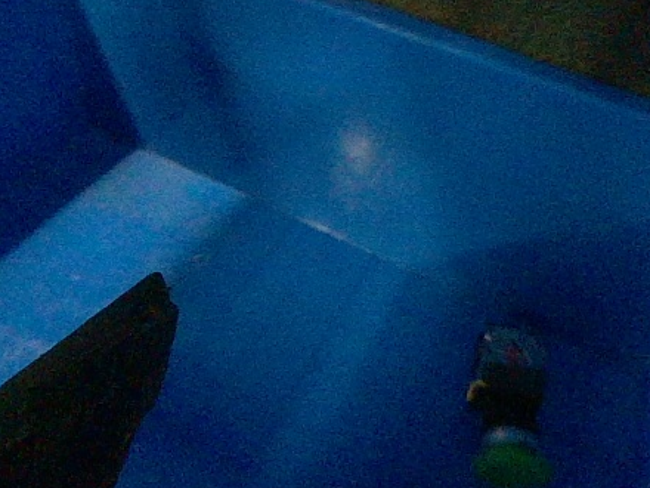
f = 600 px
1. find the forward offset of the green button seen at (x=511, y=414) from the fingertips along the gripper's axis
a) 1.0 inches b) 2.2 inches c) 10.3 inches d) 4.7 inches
d)
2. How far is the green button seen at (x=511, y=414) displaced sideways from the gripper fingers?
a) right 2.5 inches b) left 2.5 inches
a)
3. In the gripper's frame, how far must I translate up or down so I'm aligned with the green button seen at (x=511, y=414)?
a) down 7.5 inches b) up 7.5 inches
a)
